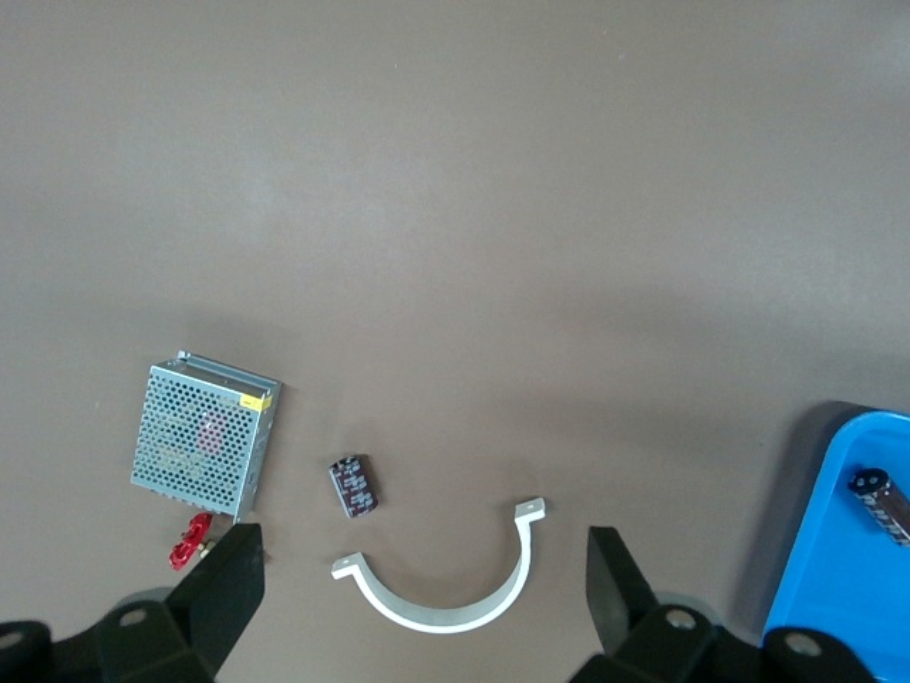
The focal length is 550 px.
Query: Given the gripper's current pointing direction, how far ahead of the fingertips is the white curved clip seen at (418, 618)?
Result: 31.7 cm
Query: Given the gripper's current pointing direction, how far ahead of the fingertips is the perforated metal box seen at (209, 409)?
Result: 29.3 cm
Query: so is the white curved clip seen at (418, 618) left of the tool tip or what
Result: Yes
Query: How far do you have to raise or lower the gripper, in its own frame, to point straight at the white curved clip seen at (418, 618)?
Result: Down: 21.3 cm
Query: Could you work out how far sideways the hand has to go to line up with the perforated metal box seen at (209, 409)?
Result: Left: 19.8 cm
